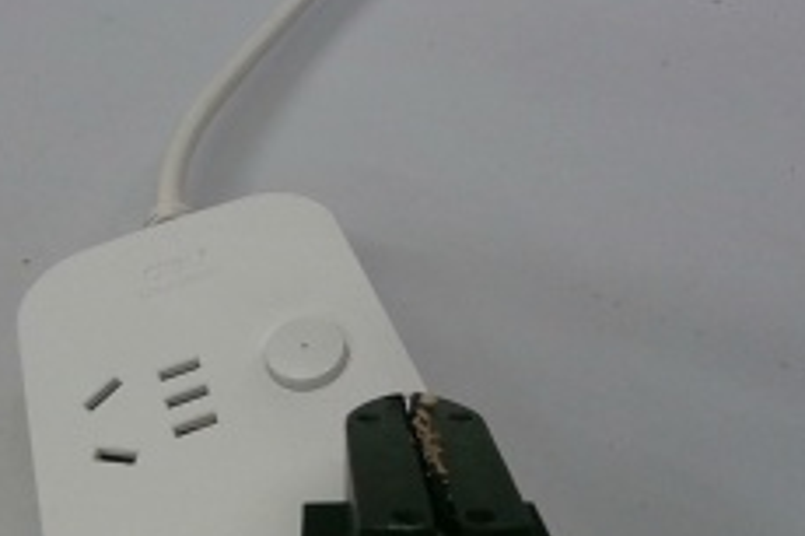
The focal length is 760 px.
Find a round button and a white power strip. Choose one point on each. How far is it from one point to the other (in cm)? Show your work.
Round button: pixel (306, 352), depth ≈ 13.2 cm
White power strip: pixel (208, 338), depth ≈ 14.0 cm
Gap across the image ≈ 1.8 cm
Depth gap = 14.0 − 13.2 = 0.8 cm
Total distance = √(gap across the image² + depth gap²) = √(1.8² + 0.8²) = 2.0 cm
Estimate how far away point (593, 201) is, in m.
0.190
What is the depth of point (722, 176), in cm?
18.9
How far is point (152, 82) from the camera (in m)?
0.241
